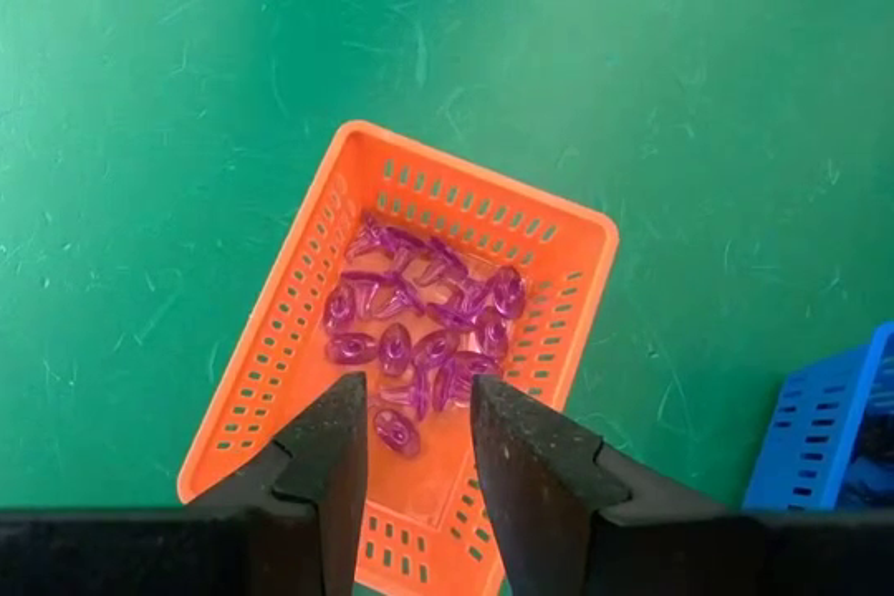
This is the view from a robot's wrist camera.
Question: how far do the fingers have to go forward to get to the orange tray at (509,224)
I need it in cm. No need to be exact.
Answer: Approx. 12 centimetres.

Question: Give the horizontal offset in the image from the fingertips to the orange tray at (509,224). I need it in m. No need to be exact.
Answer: Approximately 0.05 metres to the right.

